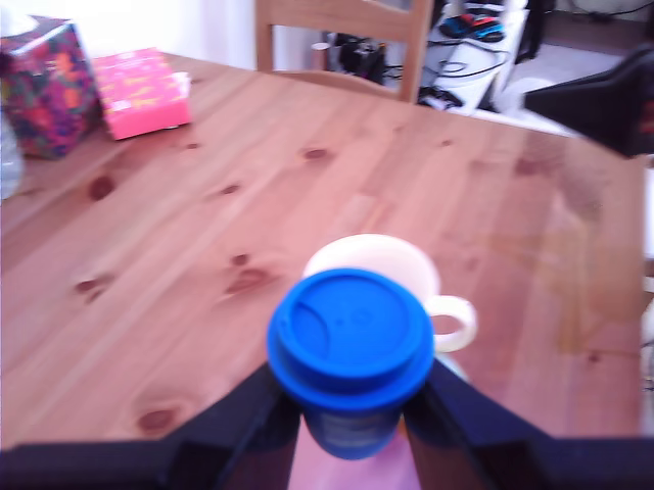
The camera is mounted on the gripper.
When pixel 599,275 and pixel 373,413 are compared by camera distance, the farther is pixel 599,275.
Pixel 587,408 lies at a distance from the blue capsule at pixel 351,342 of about 0.295 m.
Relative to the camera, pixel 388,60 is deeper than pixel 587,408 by 0.975 m.
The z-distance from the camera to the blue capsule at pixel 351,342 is 0.090 m.
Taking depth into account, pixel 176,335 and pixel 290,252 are 0.122 m apart.
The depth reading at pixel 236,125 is 0.575 m.
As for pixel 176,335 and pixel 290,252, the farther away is pixel 290,252.
